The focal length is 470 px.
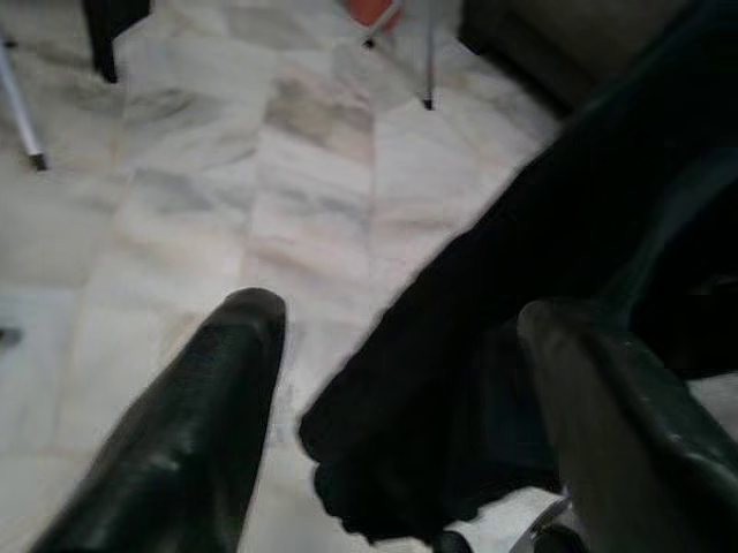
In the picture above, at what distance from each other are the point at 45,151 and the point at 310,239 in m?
0.59

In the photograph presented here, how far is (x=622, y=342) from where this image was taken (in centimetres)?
7.5

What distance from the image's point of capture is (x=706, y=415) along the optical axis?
62 millimetres

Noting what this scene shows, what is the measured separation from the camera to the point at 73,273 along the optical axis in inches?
33.80

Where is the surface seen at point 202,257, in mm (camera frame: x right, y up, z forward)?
(-349, 42, 942)

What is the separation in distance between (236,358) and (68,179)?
1.10 m

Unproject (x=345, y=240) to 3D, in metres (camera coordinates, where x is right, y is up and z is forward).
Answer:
(-0.067, 0.088, 1.072)

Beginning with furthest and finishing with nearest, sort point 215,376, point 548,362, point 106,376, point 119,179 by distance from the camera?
point 119,179, point 106,376, point 548,362, point 215,376

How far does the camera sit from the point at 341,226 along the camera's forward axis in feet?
3.59

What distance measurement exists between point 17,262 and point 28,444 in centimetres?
33.8

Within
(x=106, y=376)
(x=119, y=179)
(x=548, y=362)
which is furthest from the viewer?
(x=119, y=179)

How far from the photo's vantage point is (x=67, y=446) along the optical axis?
28.30 inches

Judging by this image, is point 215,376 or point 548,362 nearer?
point 215,376

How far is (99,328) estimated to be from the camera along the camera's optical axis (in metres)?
0.82

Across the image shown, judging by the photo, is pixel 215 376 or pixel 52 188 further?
pixel 52 188

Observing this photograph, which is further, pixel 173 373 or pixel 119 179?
pixel 119 179

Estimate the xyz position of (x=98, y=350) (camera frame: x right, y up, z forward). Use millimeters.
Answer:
(-480, -125, 806)

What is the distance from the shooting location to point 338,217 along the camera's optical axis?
1.11 metres

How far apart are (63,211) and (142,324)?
0.30 meters

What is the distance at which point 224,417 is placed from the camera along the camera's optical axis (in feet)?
0.20

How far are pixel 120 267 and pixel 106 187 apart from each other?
0.676 feet

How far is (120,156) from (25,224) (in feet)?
0.80

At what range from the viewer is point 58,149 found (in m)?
0.99
